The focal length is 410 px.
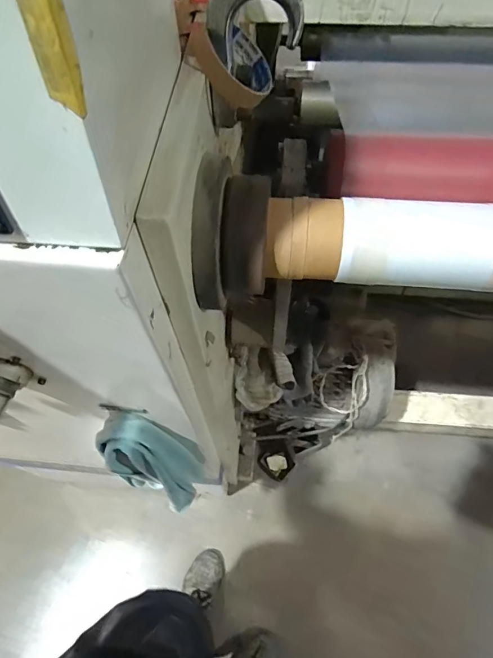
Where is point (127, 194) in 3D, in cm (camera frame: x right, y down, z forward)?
(-7.9, -8.9, 27.4)

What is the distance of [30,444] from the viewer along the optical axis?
1172 mm

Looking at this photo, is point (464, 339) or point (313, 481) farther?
point (464, 339)

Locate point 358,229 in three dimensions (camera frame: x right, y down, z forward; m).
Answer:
(0.104, -0.092, 0.385)

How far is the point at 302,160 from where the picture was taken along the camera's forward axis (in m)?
0.43

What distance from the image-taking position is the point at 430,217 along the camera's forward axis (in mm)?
392

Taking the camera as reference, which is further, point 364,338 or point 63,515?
point 63,515

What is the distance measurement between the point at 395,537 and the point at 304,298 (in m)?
0.90

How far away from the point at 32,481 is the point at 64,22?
138.2 cm

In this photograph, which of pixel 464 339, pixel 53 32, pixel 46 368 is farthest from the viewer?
pixel 464 339

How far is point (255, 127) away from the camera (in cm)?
72.3

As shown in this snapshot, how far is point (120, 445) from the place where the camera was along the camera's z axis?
1.803ft

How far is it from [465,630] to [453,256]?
52.92 inches

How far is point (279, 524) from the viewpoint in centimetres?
132.2

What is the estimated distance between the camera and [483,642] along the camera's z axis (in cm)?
119.3

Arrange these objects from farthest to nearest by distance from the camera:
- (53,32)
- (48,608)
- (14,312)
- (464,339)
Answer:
(464,339)
(48,608)
(14,312)
(53,32)

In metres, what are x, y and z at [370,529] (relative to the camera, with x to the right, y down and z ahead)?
(0.400, 0.648, 1.342)

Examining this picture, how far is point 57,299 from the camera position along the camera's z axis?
1.394 feet

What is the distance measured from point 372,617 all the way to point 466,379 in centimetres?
86.2

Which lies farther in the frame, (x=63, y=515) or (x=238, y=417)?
(x=63, y=515)

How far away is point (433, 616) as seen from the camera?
4.112 ft

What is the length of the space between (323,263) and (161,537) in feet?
3.91

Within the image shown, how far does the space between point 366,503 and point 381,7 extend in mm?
1296
